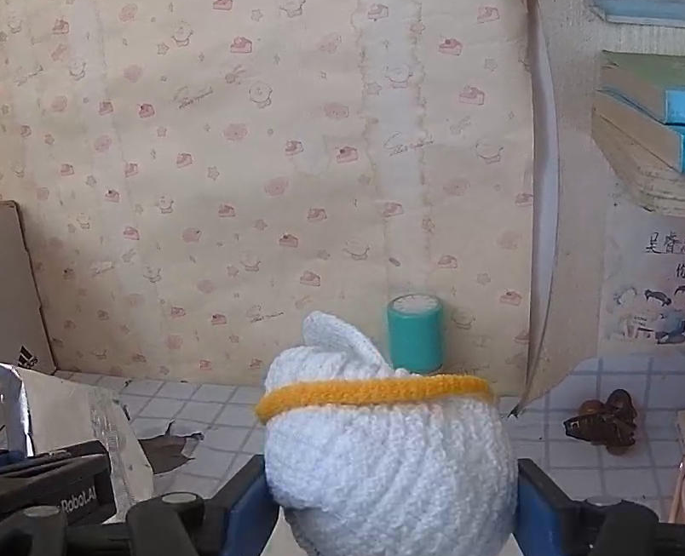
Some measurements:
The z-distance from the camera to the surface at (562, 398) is 11.5 in.
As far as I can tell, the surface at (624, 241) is 10.1 in from the camera.
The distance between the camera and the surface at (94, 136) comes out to 12.9 in.
